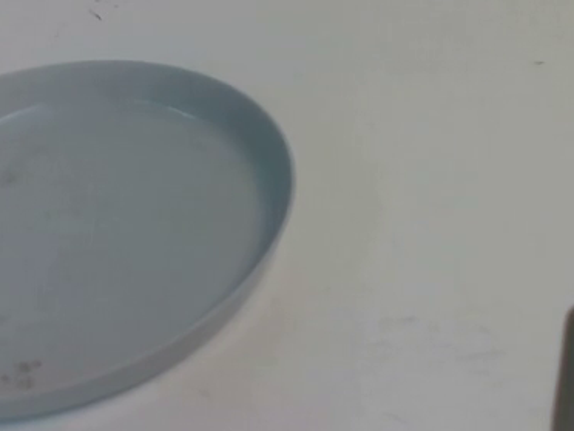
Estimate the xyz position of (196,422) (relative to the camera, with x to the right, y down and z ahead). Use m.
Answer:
(-0.028, 0.064, 0.290)

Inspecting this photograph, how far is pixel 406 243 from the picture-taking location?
34.1cm

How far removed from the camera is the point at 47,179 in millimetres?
384

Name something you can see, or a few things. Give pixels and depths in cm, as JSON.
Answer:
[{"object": "grey-blue plate", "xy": [50, 230], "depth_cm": 36.0}]

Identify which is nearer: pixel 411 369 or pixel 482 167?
pixel 411 369

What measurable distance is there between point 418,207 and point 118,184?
12.1 centimetres

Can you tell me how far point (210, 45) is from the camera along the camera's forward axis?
458mm

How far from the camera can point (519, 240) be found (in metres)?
0.338

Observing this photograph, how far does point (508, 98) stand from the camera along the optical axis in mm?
403

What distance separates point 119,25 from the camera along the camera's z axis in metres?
0.480

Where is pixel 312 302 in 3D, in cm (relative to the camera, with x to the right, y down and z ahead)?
(0.9, 3.0, 32.4)

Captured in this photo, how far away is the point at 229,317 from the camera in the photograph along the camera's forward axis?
317mm

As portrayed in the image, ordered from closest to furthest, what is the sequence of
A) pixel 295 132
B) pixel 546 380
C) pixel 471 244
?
pixel 546 380
pixel 471 244
pixel 295 132

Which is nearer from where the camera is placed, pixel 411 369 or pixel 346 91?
pixel 411 369

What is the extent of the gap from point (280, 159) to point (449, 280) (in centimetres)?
8.3

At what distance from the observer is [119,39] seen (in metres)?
0.469

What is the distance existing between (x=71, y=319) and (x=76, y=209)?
0.058m

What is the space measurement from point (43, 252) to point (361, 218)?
120mm
